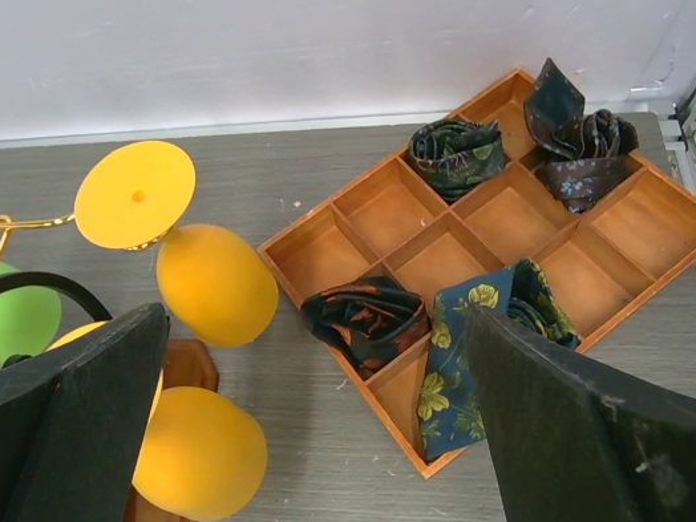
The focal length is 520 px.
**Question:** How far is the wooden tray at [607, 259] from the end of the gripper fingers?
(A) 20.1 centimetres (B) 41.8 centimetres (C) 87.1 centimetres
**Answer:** (B) 41.8 centimetres

